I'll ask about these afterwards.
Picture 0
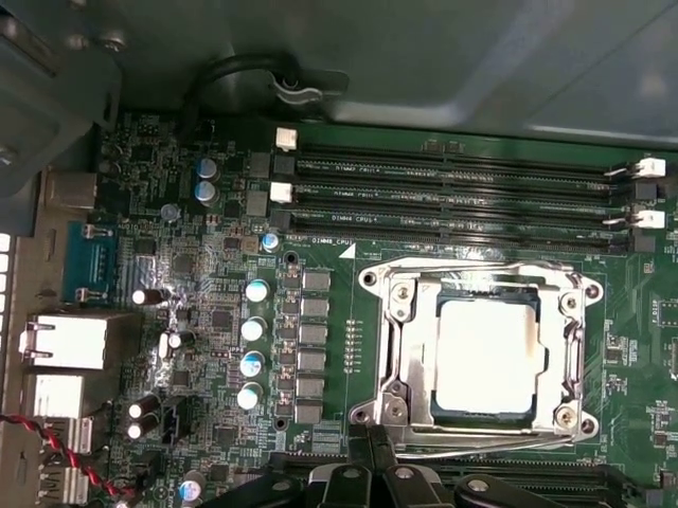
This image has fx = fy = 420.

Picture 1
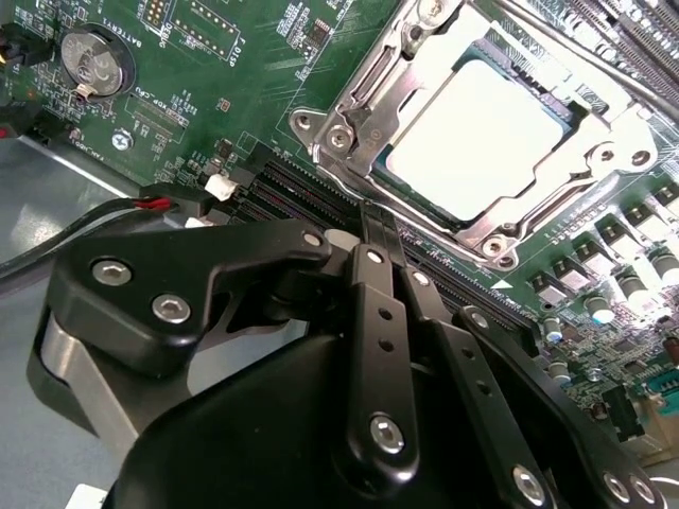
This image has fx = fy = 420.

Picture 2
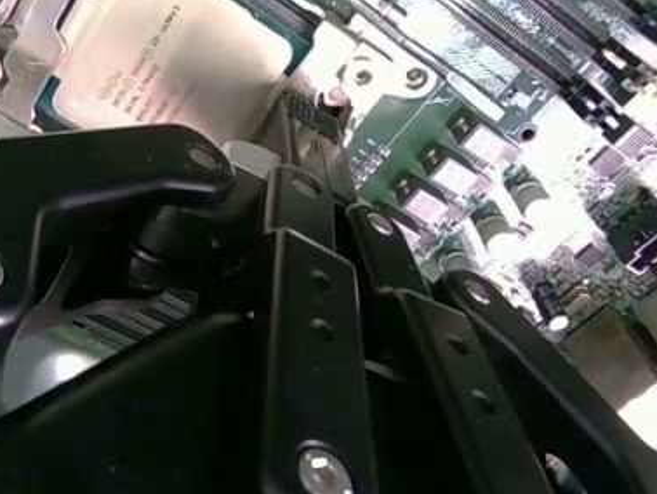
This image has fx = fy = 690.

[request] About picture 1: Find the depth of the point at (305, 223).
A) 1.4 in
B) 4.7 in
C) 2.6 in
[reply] B
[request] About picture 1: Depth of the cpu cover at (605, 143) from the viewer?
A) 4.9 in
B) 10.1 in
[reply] A
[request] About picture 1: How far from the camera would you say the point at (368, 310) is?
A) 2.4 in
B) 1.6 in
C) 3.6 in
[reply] C
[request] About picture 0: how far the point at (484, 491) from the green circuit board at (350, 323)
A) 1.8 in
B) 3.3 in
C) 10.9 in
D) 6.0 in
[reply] B
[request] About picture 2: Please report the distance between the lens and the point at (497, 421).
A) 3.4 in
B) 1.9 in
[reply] A
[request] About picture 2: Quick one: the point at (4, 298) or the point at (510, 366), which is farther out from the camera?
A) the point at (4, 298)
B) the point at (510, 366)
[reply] B
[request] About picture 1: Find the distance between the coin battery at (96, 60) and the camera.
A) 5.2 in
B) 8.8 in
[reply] A
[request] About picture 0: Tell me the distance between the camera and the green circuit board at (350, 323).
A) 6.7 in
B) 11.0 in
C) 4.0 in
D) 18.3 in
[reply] A
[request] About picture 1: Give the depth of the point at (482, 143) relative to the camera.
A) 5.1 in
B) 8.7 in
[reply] A
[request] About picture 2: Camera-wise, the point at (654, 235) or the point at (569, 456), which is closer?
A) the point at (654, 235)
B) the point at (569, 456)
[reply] B
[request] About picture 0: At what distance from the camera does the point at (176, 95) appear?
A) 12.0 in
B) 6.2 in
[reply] B
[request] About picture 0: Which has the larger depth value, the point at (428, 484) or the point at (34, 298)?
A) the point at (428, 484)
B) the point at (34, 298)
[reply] B
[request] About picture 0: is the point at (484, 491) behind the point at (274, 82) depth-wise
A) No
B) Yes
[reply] A
